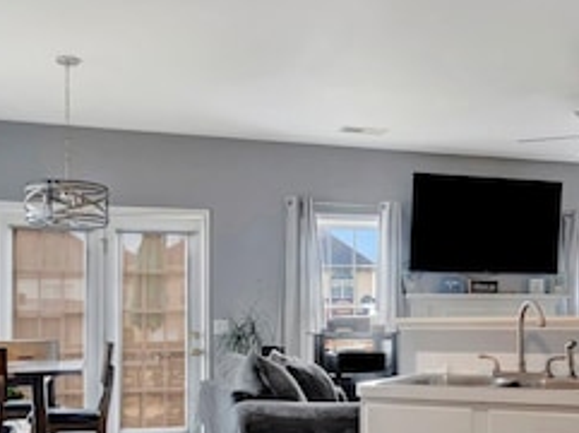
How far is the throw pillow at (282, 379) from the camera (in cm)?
457.0
